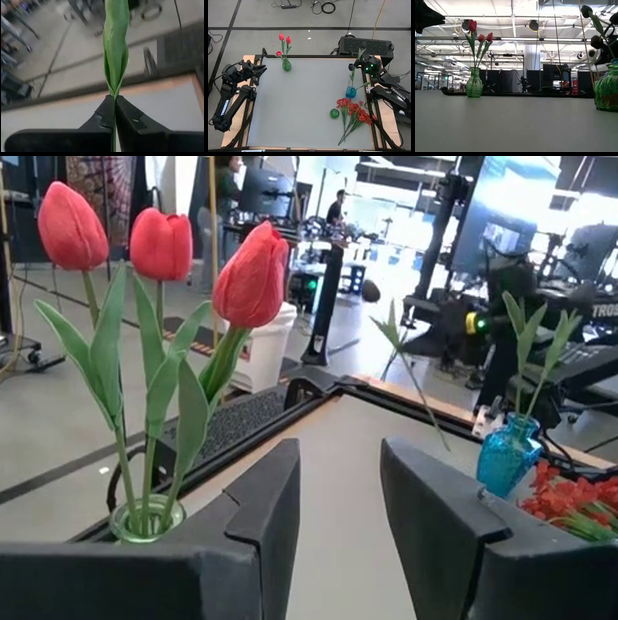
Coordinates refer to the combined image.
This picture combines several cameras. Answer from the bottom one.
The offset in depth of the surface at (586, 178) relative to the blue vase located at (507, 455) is 372.6 cm.
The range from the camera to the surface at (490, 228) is 132.8 cm.
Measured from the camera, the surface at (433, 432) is 79.1 cm away.
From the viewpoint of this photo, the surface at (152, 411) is 29.4 cm away.
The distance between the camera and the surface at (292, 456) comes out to 9.1 cm.
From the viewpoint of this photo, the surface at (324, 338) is 359.9 cm away.
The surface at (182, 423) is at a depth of 23.0 cm.
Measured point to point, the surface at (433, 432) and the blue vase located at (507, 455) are 19.5 cm apart.
